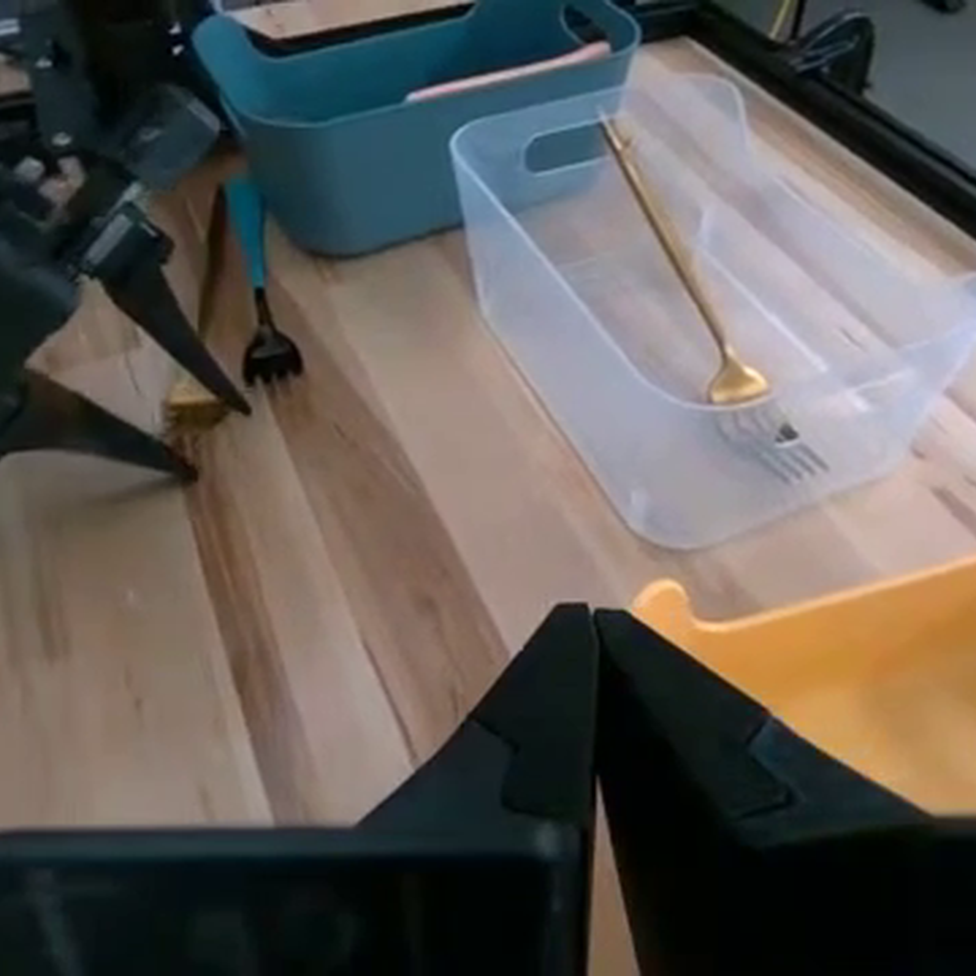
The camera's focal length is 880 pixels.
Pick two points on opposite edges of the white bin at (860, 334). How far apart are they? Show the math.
Actual size ≈ 22.4 cm
Edge pixels: (454, 140), (894, 462)
Apparent size = sqrt((894 - 454)^2 + (462 - 140)^2) = 545 px
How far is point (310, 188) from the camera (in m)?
0.414
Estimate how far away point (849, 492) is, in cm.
34.5
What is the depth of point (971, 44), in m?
2.573
